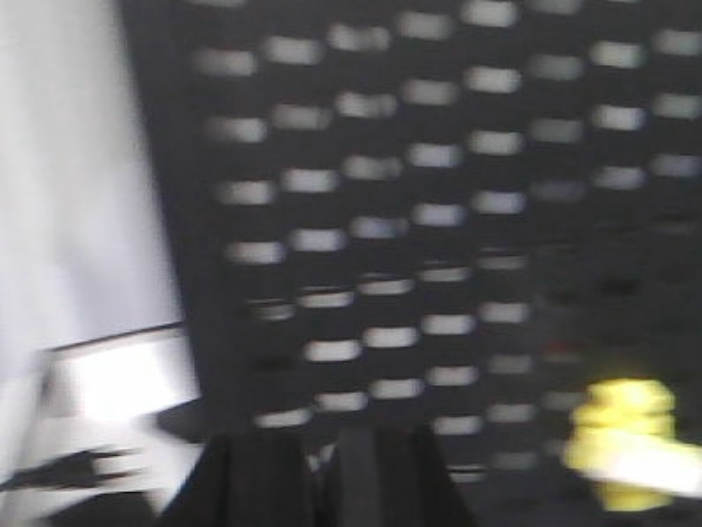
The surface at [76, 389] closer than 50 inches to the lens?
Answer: yes
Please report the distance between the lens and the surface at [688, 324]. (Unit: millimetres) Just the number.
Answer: 255
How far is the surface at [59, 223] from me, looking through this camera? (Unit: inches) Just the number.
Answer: 36.8
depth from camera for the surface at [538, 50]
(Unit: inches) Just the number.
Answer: 8.8
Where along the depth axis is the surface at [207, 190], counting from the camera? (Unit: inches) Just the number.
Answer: 8.7
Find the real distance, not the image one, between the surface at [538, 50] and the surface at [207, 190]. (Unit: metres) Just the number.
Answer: 0.091
